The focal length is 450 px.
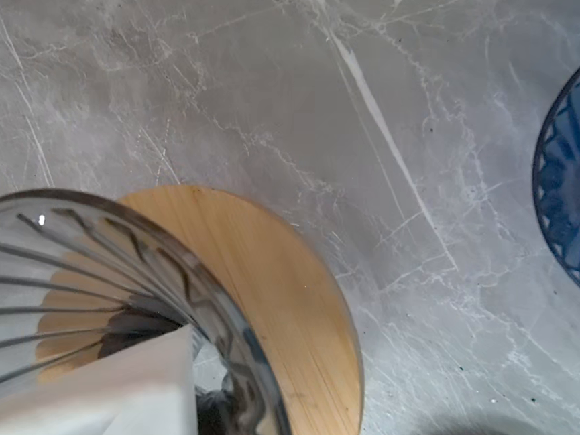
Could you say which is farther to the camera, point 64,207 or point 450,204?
point 450,204

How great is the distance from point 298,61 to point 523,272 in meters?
0.16

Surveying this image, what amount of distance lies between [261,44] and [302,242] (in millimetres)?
166

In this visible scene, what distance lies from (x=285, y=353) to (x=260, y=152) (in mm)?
152

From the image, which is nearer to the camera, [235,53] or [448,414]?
[448,414]

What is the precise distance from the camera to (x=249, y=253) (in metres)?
0.14

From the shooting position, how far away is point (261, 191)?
0.27 metres

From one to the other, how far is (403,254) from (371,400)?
7.7 centimetres

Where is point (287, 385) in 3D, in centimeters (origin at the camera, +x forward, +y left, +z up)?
(13.4, 0.1, -4.8)

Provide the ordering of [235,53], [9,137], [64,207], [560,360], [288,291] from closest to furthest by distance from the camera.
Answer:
[64,207] → [288,291] → [560,360] → [235,53] → [9,137]

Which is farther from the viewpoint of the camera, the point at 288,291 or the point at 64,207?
the point at 288,291

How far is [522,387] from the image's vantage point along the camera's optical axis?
22.9 cm

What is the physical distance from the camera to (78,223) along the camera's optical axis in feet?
0.31

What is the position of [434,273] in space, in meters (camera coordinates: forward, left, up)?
(0.240, -0.074, -0.028)

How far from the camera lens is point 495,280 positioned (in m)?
0.23

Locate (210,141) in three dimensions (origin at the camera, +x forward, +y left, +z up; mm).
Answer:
(274, 49, 43)

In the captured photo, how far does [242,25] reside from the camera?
0.27m

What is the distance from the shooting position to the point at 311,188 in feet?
0.84

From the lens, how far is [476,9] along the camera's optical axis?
0.24 metres

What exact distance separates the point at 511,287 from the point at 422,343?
0.167 ft

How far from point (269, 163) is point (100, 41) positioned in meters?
0.14

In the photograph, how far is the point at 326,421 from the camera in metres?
0.13

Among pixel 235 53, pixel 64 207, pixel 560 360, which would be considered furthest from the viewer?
pixel 235 53
